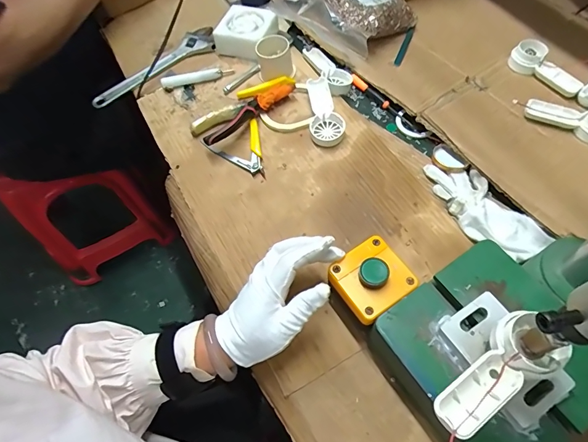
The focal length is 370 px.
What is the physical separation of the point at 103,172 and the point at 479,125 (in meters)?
0.761

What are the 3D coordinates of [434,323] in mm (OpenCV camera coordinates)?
(128, 93, 337)

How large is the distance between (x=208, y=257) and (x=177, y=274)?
0.828 meters

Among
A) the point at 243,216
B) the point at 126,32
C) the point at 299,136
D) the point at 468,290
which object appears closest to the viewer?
the point at 468,290

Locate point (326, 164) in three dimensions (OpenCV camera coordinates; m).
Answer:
(0.044, -0.076, 0.501)

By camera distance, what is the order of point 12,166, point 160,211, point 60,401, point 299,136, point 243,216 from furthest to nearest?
point 160,211 > point 12,166 > point 299,136 > point 243,216 > point 60,401

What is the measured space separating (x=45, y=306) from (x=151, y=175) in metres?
0.638

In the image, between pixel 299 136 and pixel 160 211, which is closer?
pixel 299 136

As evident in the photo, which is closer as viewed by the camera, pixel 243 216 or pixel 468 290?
pixel 468 290

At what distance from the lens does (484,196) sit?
0.456 meters

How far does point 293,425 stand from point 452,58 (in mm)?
566

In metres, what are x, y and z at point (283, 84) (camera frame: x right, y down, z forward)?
(-0.016, -0.208, 0.564)

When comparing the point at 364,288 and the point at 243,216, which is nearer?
the point at 364,288

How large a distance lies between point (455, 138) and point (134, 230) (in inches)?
36.37

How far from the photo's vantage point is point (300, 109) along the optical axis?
1.805 feet

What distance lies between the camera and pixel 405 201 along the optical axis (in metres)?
0.467

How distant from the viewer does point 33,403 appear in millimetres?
238

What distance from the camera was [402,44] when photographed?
59.5 centimetres

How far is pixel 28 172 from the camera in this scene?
0.740 m

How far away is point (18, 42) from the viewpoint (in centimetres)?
53.8

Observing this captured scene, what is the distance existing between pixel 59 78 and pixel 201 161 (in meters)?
0.311

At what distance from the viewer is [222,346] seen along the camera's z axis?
0.361m

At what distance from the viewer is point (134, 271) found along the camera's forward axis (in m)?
1.194
